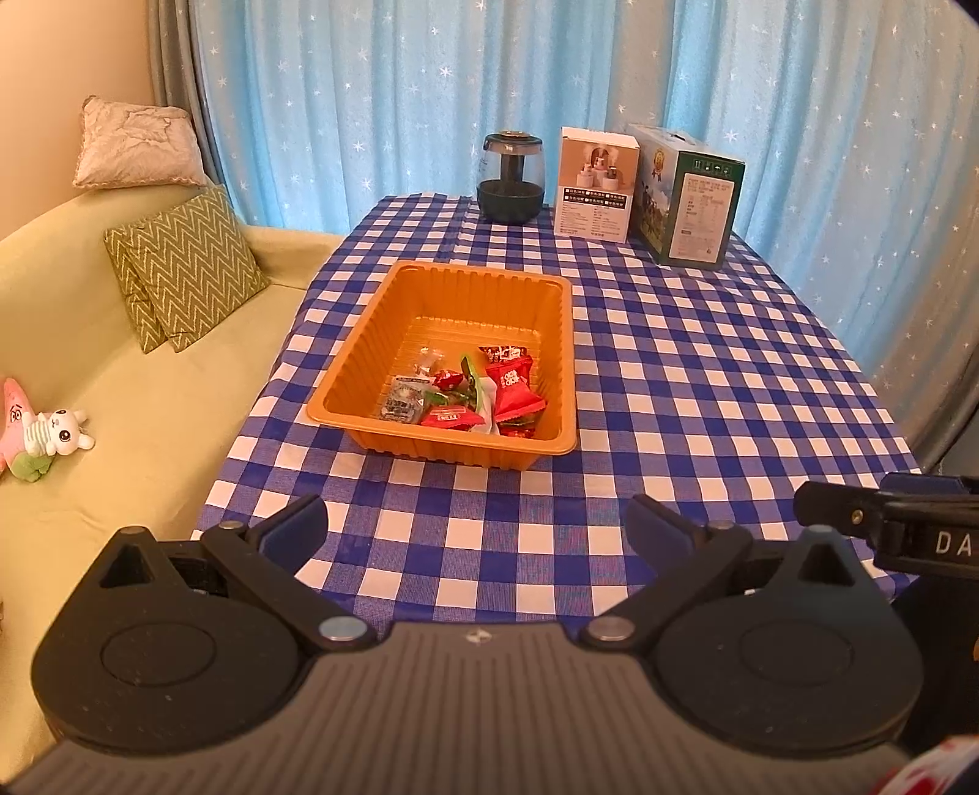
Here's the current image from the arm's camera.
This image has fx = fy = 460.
> I'd like to know the width of the orange tray.
approximately 21.4 centimetres
> Tell me the distance from the viewpoint to the green box.
approximately 61.7 centimetres
> Which is the far one, the orange tray or the zigzag cushion located at <191, 258>?
the zigzag cushion
